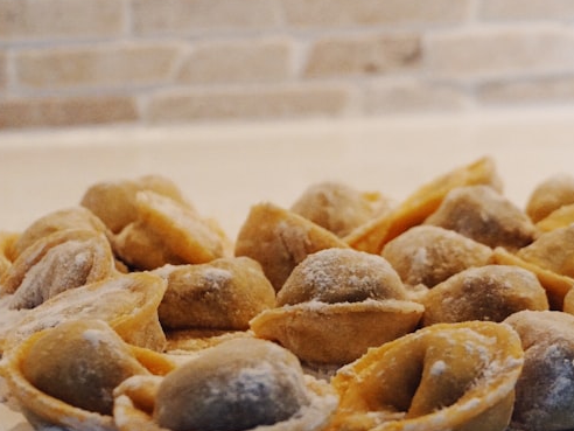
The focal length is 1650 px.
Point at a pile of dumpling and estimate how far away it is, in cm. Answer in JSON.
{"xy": [389, 319], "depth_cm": 38.9}
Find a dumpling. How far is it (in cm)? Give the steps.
Pixel: (226, 412)
Edge pixels: (114, 419), (336, 405)
Size in pixels = sqrt((336 - 114)**2 + (419 - 405)**2) = 222 px
True size ~ 4.5 cm
Distance = focal length * true size / size in pixels = 1650 * 4.5 / 222 = 33.4 cm
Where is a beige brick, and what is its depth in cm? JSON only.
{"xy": [5, 116], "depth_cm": 74.7}
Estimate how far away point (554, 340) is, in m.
0.363
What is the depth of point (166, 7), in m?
0.748
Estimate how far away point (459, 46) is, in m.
0.784
